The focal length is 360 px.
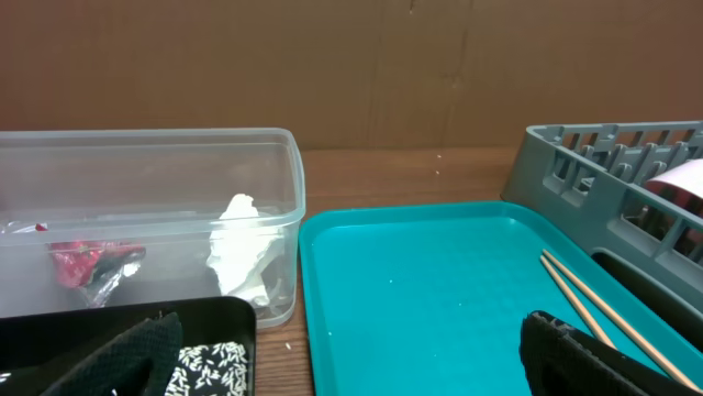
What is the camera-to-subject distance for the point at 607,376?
0.064m

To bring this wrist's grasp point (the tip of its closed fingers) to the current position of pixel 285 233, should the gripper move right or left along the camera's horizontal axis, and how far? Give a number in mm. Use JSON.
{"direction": "left", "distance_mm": 47}

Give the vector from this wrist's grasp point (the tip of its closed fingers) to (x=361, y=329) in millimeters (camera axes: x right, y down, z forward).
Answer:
(9, 75, 203)

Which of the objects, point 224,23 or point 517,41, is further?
point 517,41

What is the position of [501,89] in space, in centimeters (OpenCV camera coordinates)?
(26.3, -19.3, 62.7)

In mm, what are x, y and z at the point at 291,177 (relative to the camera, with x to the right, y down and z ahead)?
(-55, -19, 322)

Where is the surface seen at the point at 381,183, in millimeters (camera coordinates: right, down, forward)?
(43, -24, 529)

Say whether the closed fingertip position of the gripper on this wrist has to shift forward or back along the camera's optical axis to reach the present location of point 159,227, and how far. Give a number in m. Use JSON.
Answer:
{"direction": "forward", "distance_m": 0.135}

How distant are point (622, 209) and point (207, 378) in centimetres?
40.4

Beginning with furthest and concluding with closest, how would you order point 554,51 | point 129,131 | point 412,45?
point 554,51, point 412,45, point 129,131

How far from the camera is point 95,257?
234mm

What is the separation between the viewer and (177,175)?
0.394 m

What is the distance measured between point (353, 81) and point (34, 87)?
461 millimetres

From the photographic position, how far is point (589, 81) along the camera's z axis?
2.137 feet

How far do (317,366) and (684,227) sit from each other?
0.326m

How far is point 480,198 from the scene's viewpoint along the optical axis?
509 mm

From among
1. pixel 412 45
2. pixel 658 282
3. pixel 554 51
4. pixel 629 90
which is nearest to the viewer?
pixel 658 282

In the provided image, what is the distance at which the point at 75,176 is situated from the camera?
0.371m

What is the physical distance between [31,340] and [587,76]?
0.827m

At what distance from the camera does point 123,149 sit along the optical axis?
0.369 metres

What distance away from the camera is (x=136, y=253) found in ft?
0.781

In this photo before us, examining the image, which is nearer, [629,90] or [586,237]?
[586,237]

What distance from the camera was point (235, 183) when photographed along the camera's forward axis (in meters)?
0.411

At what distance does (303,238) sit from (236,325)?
0.423 feet

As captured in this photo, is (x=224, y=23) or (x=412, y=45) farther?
(x=412, y=45)

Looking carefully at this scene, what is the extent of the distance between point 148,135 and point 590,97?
737mm

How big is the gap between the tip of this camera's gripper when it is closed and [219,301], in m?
0.191
